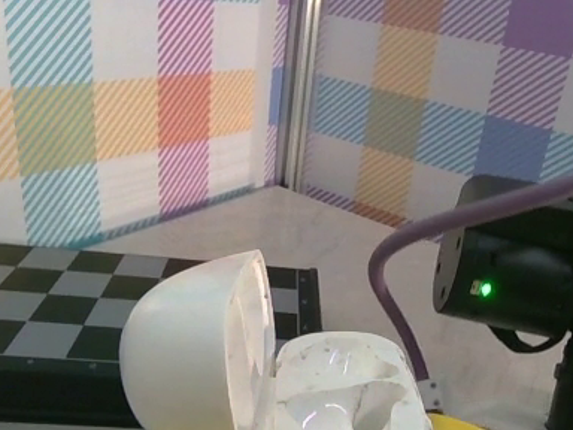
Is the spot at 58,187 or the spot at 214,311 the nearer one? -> spot at 214,311
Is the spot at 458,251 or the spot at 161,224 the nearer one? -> spot at 458,251
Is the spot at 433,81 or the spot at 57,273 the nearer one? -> spot at 57,273
